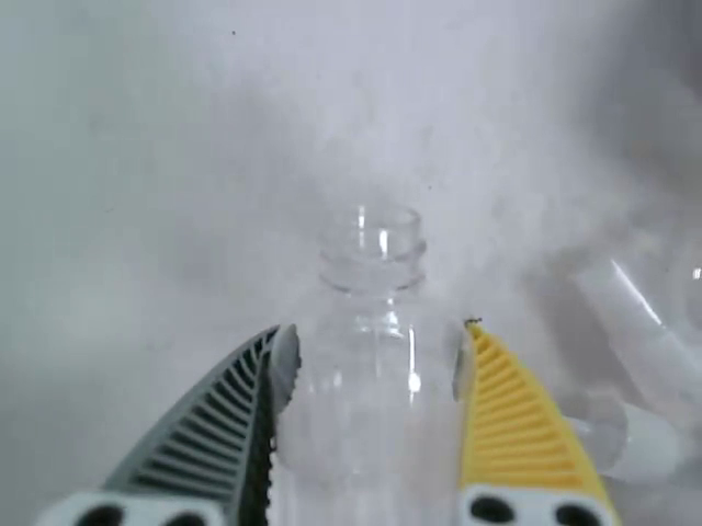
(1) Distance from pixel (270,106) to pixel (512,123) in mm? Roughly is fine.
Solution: 78
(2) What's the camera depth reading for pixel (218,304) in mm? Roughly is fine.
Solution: 161
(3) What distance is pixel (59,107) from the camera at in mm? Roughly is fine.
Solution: 163
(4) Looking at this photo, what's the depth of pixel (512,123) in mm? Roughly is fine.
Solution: 157
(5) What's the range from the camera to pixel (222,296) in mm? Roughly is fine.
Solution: 161
